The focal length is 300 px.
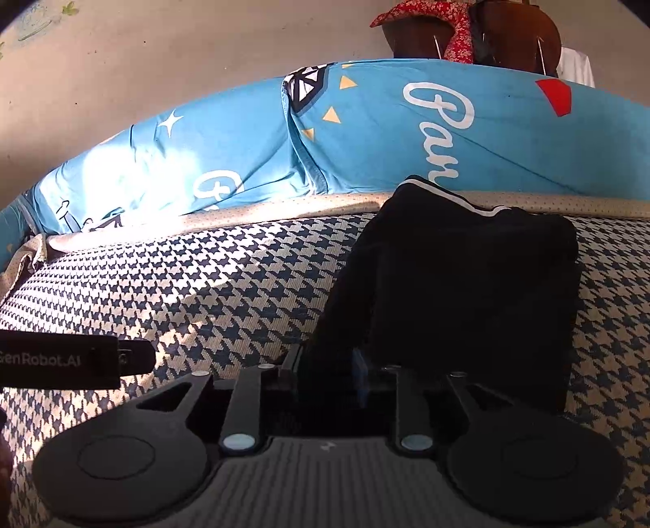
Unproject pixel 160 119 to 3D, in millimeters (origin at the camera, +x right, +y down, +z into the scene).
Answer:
(-250, -244, 355)

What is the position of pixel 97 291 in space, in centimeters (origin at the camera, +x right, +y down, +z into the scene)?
(-29.2, 1.1, 30.3)

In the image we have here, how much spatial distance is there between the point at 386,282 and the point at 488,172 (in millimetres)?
233

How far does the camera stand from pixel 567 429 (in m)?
0.048

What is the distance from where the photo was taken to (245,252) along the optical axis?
0.300 m

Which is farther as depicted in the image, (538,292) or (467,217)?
(467,217)

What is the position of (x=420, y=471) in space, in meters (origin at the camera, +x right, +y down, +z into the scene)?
(0.017, 0.035, 0.046)

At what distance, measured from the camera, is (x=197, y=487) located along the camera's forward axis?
4.0 cm

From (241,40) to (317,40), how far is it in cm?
33.9

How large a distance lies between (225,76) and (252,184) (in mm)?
770

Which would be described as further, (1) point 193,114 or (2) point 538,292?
(1) point 193,114

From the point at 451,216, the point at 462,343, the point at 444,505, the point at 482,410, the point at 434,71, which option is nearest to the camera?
the point at 444,505

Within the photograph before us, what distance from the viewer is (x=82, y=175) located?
40.1 centimetres

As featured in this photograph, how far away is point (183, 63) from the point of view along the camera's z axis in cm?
69.5

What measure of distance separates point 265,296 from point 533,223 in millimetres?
232

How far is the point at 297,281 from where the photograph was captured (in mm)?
251

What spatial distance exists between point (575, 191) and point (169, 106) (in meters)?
1.029

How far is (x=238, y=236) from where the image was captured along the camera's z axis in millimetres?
328

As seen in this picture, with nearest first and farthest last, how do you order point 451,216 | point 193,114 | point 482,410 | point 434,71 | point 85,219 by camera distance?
point 482,410 < point 451,216 < point 434,71 < point 193,114 < point 85,219

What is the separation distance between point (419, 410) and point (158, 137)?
0.464 meters

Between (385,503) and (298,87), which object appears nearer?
(385,503)

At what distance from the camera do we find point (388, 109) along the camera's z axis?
299mm

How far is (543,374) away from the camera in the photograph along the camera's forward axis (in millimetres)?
124
